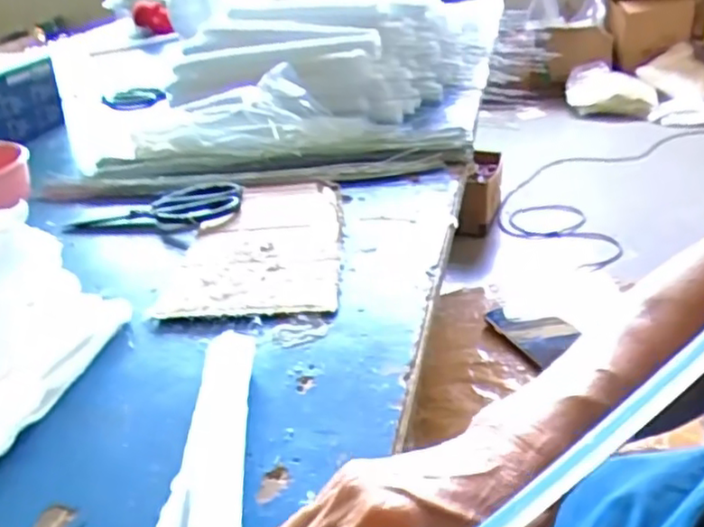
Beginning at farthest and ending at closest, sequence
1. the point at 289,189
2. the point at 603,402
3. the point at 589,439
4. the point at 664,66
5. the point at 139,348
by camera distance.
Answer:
the point at 664,66 → the point at 289,189 → the point at 139,348 → the point at 603,402 → the point at 589,439

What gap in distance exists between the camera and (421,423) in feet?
2.39

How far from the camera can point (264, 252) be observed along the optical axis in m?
0.59

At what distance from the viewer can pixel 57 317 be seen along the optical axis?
0.47 meters

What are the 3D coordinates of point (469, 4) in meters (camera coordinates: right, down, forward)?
(0.301, -0.661, 1.645)

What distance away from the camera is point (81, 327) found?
0.48m

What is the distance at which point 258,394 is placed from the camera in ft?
1.39

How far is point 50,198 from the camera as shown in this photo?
0.77 meters

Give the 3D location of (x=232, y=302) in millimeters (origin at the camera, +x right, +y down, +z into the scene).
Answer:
(-95, 31, 513)

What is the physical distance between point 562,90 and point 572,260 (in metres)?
1.18

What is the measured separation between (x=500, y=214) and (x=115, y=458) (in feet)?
5.83

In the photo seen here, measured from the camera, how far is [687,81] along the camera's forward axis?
2332mm

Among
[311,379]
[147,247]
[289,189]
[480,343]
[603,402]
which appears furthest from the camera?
[480,343]

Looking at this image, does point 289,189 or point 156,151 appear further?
point 156,151

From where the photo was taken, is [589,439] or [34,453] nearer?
[589,439]

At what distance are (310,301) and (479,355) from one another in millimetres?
341

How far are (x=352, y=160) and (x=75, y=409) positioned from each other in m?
0.43

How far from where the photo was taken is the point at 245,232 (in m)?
0.62

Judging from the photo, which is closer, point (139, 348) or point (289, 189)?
point (139, 348)

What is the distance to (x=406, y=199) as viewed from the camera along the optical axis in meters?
0.67

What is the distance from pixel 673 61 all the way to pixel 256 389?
2.47 metres

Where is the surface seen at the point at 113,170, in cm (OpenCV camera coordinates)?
(-30.0, -11.7, 80.8)

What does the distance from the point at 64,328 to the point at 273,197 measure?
0.28m
